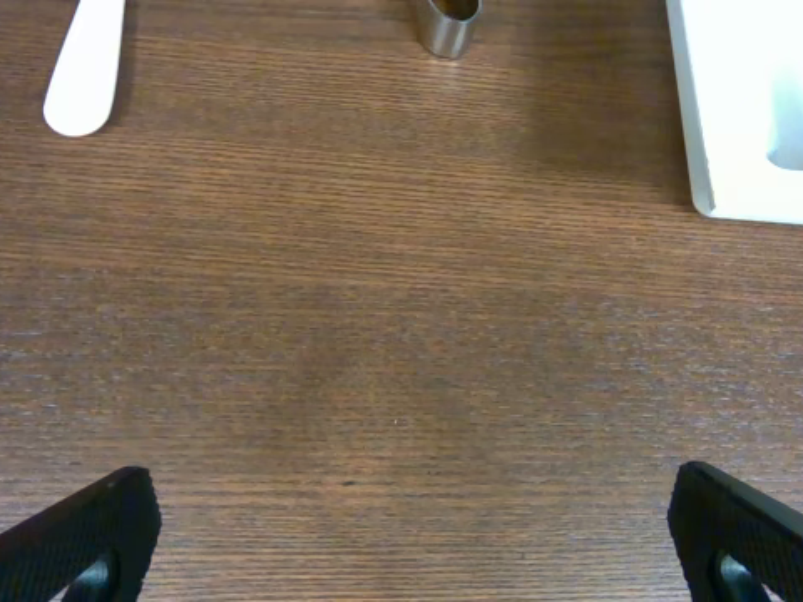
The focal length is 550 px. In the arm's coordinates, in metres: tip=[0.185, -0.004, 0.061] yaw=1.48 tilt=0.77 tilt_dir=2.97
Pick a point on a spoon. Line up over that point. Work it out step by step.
Spoon: at (79, 94)
Where the gripper would land: (394, 487)
Offset right in the picture ≈ -0.115 m
Offset up in the picture ≈ 0.131 m
Picture right, in the arm's axes = (cos(yaw), sin(yaw)) = (cos(1.48), sin(1.48)) = (0.091, 0.996)
Picture up, in the arm's axes = (-sin(yaw), cos(yaw)) = (-0.996, 0.091)
Move = offset right · picture right + offset up · picture up = -0.115 · (0.091, 0.996) + 0.131 · (-0.996, 0.091) = (-0.141, -0.103) m
Goal = tip + move = (0.185, -0.004) + (-0.141, -0.103) = (0.044, -0.107) m
Distance to move = √((-0.141)² + (-0.103)²) = 0.175 m
Lined up already (within 0.02 m)? 0.175 ≥ 0.02, so no
